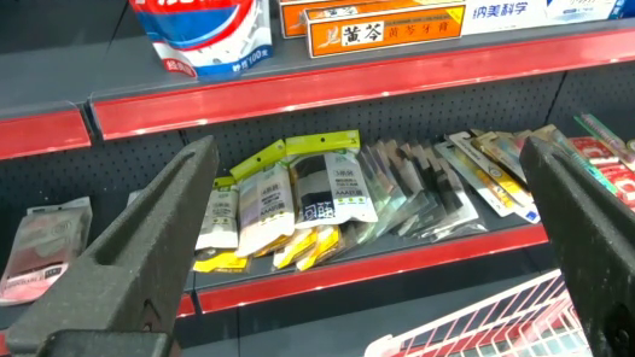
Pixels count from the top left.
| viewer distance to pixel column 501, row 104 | 89.4 cm |
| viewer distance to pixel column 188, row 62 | 41.4 cm |
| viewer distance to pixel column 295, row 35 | 47.7 cm |
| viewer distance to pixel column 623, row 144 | 88.6 cm |
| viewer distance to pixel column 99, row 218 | 81.9 cm |
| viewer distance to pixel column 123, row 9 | 58.3 cm |
